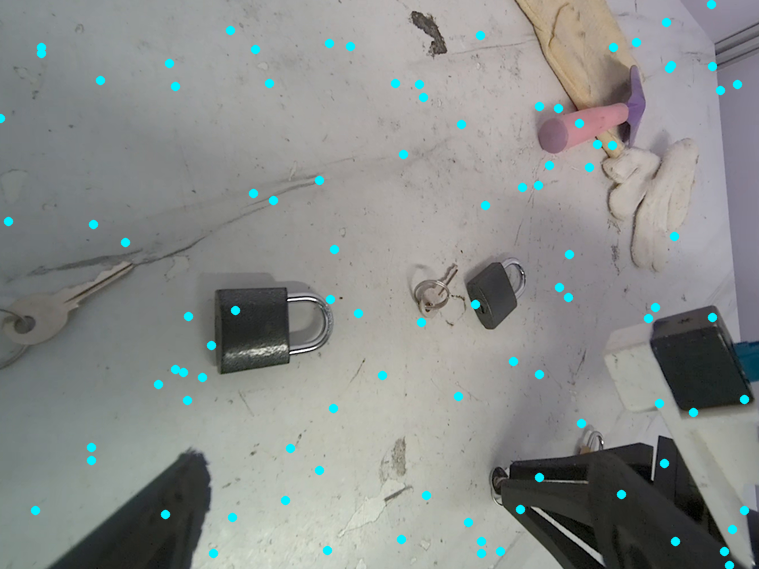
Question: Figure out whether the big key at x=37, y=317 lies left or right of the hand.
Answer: Left.

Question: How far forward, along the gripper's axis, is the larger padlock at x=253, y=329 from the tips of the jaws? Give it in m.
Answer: 0.069 m.

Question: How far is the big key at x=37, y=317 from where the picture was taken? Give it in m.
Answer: 0.130 m.

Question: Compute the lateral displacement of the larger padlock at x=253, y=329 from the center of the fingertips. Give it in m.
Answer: Left 0.060 m.

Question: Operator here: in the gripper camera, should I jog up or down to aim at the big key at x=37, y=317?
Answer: Up.

